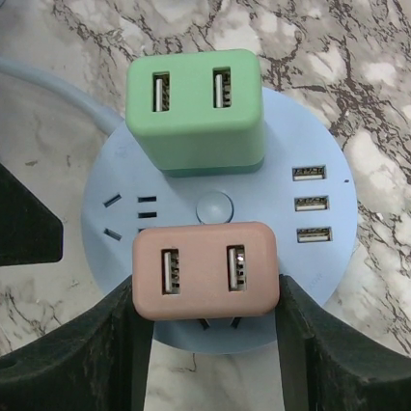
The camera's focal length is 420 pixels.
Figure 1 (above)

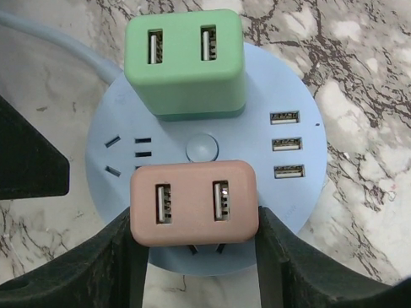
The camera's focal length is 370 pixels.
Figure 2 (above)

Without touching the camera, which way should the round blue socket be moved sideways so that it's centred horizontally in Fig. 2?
left

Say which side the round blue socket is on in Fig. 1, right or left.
right

